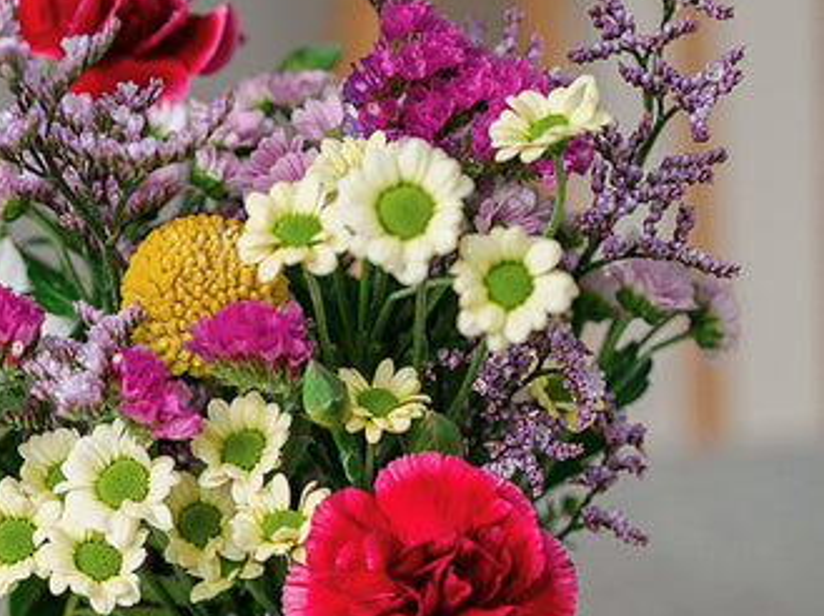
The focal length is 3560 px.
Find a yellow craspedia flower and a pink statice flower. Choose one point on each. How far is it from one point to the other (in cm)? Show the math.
Yellow craspedia flower: at (189, 284), depth ≈ 72.8 cm
Pink statice flower: at (442, 83), depth ≈ 72.5 cm
Difference in the image plane ≈ 6.5 cm
Depth difference = 72.8 - 72.5 = 0.3 cm
Straight-line distance = sqrt(difference in the image plane^2 + depth difference^2) = sqrt(6.5^2 + 0.3^2) = 6.5 cm
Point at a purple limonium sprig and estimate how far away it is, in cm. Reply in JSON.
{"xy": [76, 143], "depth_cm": 72.5}
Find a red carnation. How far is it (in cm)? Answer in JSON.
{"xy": [429, 599], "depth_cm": 69.5}
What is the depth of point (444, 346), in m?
0.751
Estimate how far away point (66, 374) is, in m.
0.719
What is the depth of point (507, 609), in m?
0.698
